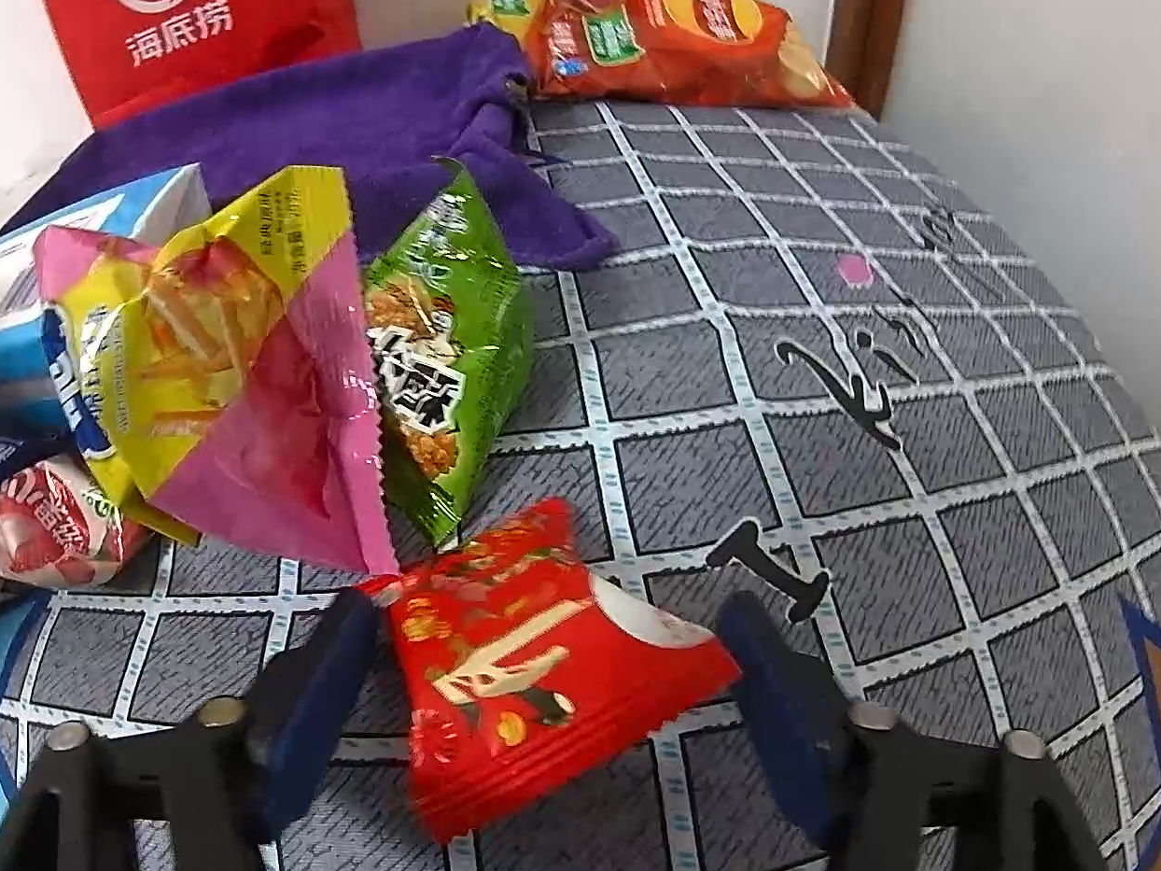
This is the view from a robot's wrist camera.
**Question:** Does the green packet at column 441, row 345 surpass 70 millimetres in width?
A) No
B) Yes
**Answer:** A

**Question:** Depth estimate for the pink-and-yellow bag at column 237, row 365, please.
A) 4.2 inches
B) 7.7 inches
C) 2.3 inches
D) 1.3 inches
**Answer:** A

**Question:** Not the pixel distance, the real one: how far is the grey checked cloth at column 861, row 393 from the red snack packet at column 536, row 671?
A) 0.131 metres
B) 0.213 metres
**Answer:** A

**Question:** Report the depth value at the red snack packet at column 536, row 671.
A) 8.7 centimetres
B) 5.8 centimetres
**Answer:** A

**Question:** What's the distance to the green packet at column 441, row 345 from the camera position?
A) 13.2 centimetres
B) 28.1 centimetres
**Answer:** A

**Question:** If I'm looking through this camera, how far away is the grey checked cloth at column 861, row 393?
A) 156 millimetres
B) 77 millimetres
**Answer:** A

